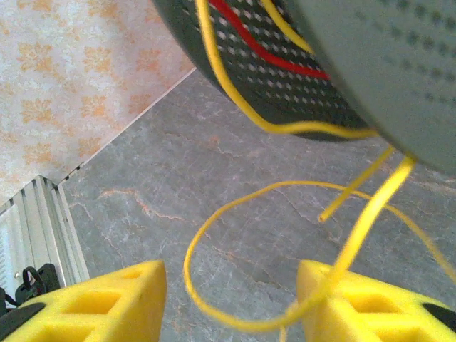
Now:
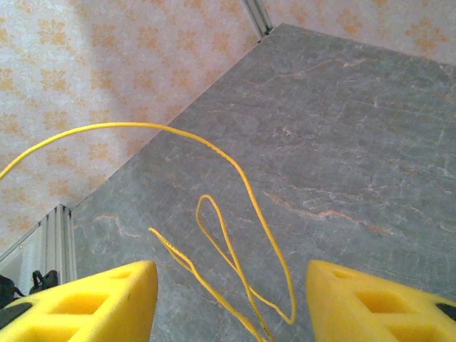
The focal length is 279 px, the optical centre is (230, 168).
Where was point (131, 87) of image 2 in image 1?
[142, 19]
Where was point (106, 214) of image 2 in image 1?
[118, 189]
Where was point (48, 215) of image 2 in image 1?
[23, 190]
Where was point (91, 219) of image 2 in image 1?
[95, 194]
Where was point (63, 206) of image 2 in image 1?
[44, 178]
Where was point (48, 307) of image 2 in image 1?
on the gripper
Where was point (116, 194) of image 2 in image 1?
[128, 162]
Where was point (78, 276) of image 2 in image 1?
[88, 272]
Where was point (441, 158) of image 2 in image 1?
out of view
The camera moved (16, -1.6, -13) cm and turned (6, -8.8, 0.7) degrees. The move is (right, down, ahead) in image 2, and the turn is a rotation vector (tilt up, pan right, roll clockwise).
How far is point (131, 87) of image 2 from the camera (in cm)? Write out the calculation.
Same point in image 1: (142, 19)
Lens distortion: small
With the camera's turn undone = (142, 19) rotated by (-6, 8.8, -0.7) degrees = (189, 60)
Parallax in x = 189 - 131 = 58 px
Pixels from centre = 189 - 230 = -41 px
Depth = (focal length * move right - pixels from centre * move ahead) / parallax = (279 * 16 - (-41) * (-13)) / 58 = (4464 - 533) / 58 = 3931 / 58 = 67.8 cm
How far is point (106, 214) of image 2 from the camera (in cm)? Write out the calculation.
Same point in image 1: (118, 189)
Lens distortion: small
With the camera's turn undone = (118, 189) rotated by (-6, 8.8, -0.7) degrees = (165, 218)
Parallax in x = 165 - 106 = 59 px
Pixels from centre = 165 - 230 = -65 px
Depth = (focal length * move right - pixels from centre * move ahead) / parallax = (279 * 16 - (-65) * (-13)) / 59 = (4464 - 845) / 59 = 3619 / 59 = 61.3 cm
